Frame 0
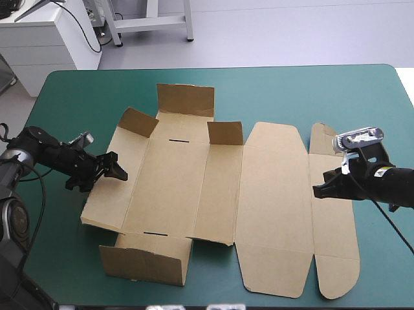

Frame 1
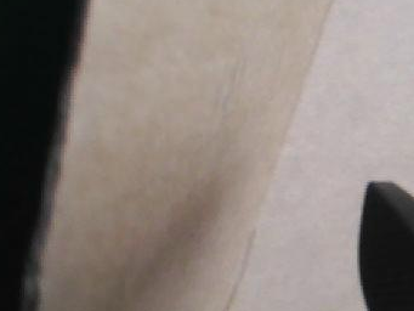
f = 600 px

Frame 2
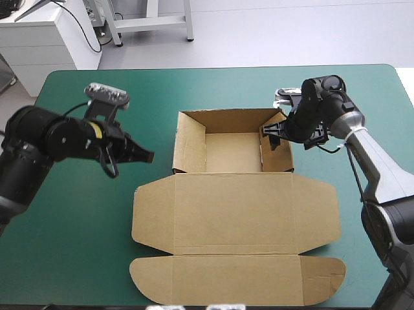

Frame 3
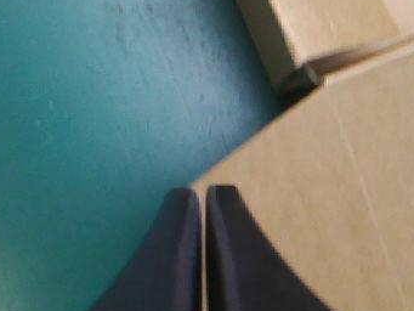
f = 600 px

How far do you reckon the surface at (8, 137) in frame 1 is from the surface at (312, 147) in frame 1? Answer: They're about 9.5 cm apart.
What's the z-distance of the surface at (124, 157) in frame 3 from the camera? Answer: It's roughly 35.9 cm from the lens.
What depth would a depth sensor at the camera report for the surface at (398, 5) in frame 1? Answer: That's 18.0 cm.
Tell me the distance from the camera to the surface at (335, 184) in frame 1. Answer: 20.0 cm from the camera.
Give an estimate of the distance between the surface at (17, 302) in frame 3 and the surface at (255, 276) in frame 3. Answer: I get 29.5 cm.
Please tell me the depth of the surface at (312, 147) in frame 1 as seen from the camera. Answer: Roughly 18.5 cm from the viewpoint.
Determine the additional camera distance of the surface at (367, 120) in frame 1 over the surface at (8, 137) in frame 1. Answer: The surface at (367, 120) in frame 1 is farther by 7.3 cm.
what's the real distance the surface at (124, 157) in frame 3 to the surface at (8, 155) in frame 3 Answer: 6.8 cm
